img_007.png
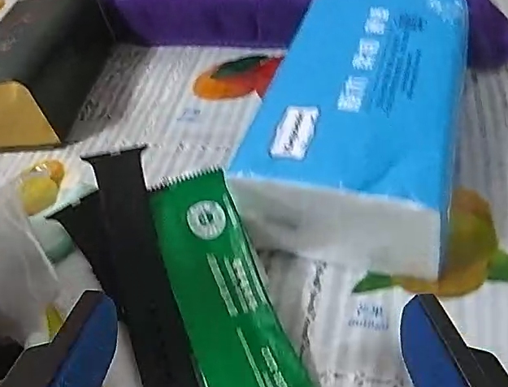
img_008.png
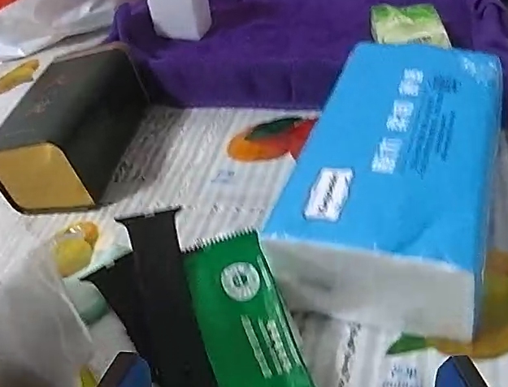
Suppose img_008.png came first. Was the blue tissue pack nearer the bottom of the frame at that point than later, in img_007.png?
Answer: yes
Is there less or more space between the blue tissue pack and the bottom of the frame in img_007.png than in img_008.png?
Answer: more
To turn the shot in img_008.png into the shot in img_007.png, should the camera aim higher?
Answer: no
